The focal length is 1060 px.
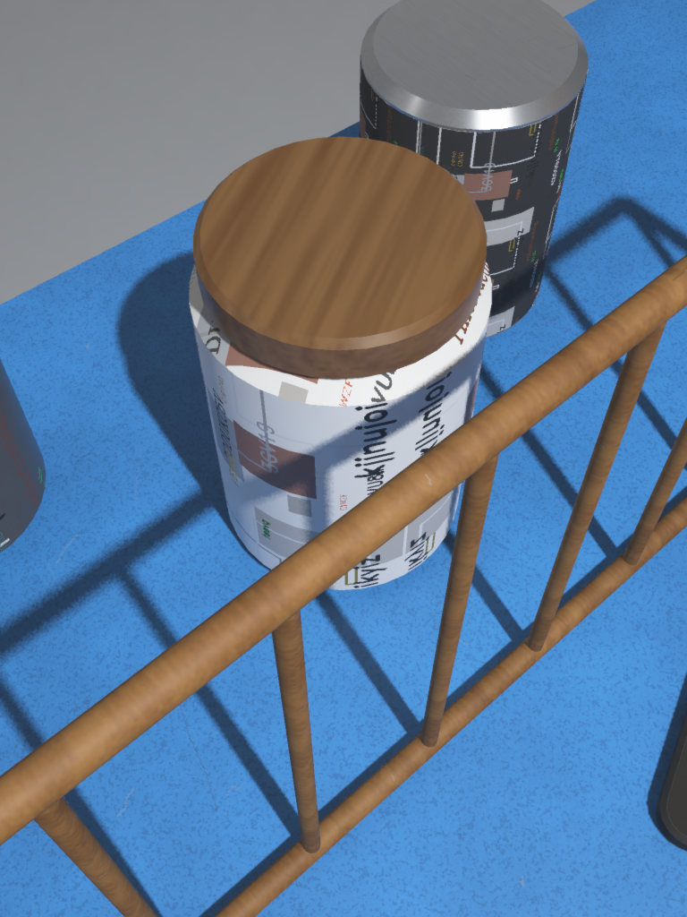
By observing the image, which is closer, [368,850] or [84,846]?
[84,846]

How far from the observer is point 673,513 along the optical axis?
1.188 feet

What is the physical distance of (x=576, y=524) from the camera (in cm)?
26.8

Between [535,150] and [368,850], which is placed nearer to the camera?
[368,850]

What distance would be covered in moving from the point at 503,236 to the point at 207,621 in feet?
0.79

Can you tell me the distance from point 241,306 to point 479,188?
123mm

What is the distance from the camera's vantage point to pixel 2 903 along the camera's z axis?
30.2 centimetres

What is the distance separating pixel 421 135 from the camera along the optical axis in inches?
13.08

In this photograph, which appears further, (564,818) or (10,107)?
(10,107)

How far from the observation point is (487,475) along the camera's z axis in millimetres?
191

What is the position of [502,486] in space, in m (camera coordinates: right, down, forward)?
(0.057, 0.010, 0.379)

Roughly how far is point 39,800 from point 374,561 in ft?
0.64

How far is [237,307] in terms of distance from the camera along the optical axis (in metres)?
0.26

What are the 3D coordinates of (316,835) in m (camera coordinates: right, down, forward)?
(-0.007, 0.102, 0.287)

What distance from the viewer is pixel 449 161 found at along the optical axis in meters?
0.34

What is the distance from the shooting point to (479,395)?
15.78 inches
